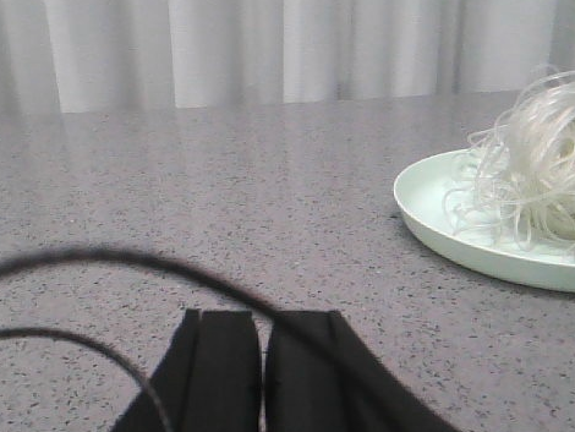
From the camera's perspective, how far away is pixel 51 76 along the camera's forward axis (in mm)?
680

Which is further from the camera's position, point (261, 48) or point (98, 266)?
point (261, 48)

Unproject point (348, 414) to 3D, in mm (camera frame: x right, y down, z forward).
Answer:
(9, 29, 88)

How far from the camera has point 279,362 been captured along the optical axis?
100 millimetres

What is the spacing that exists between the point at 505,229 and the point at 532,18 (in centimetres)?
41.3

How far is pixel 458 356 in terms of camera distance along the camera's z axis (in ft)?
0.827

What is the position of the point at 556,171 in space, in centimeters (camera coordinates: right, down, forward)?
(13.7, -2.3, 31.4)

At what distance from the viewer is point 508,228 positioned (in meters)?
0.358

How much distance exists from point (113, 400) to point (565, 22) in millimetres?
674

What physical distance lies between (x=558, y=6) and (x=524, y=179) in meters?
0.445

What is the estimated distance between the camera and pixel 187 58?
66.4cm

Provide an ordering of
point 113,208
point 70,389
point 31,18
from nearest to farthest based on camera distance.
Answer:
1. point 70,389
2. point 113,208
3. point 31,18

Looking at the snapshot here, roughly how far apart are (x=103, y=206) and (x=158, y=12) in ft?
1.104

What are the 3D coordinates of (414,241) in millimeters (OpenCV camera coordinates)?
(74, 15, 353)

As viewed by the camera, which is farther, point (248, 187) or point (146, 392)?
point (248, 187)

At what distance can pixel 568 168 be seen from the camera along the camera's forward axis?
1.020ft

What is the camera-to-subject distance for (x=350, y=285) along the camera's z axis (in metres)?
0.307

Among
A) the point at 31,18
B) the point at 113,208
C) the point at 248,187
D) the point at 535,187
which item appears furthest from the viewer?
the point at 31,18

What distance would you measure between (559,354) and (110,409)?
0.181 metres

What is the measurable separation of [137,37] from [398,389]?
0.673 m

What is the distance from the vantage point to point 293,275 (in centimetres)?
31.8

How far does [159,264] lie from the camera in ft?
0.998
